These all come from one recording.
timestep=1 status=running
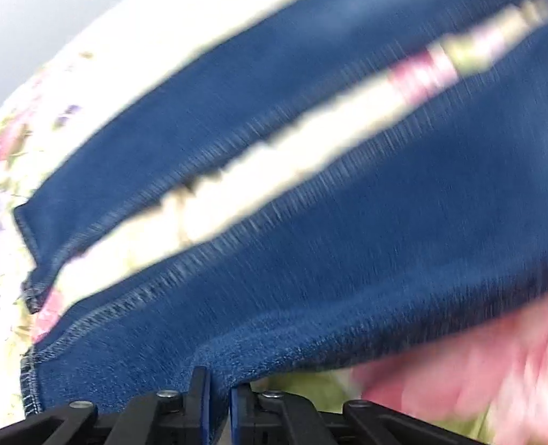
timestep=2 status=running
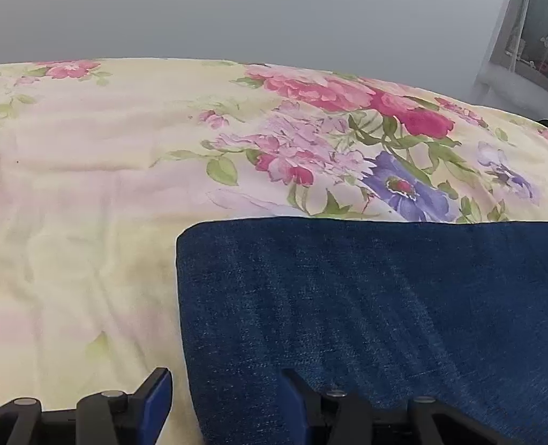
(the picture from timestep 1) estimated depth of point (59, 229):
35 cm
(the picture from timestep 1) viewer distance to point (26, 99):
63 cm
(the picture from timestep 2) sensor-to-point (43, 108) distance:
37 cm
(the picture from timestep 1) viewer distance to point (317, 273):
24 cm
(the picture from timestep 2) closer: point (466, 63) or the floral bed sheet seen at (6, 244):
the floral bed sheet seen at (6, 244)
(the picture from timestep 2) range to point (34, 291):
21 cm
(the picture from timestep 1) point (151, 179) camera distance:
34 cm
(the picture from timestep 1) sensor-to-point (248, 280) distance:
24 cm
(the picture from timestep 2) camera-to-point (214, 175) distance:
32 cm
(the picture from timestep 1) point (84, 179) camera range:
38 cm
